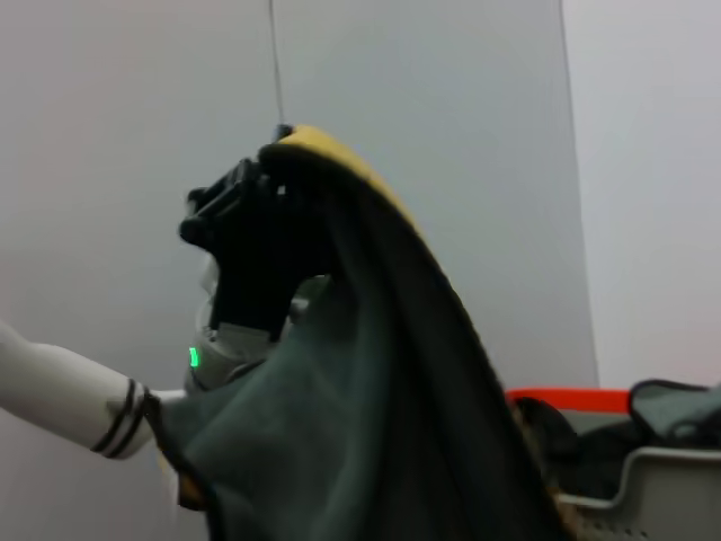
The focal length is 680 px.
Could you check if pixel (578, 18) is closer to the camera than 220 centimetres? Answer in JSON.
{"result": true}
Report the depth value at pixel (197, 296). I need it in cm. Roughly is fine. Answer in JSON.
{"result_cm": 75}
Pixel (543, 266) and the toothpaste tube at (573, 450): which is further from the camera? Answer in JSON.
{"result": null}
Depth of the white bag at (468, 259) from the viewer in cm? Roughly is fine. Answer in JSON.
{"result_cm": null}
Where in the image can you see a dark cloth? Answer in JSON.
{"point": [676, 404]}
